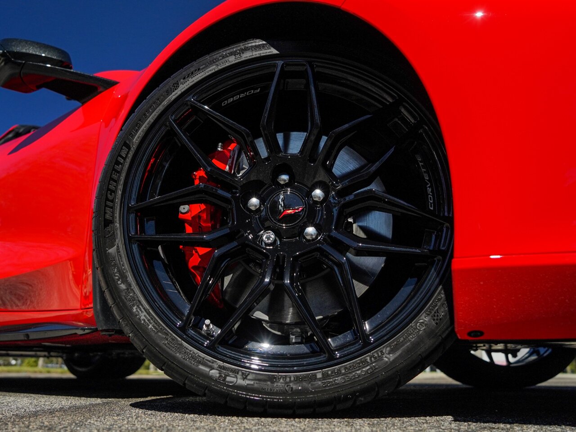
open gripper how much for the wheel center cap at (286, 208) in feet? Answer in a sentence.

The width of the wheel center cap at (286, 208) is 0.2 ft.

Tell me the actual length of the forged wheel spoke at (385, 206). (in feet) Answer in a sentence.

The real-world length of the forged wheel spoke at (385, 206) comes to approximately 0.6 ft.

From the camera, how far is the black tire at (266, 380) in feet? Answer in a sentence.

The black tire at (266, 380) is at a depth of 4.3 ft.

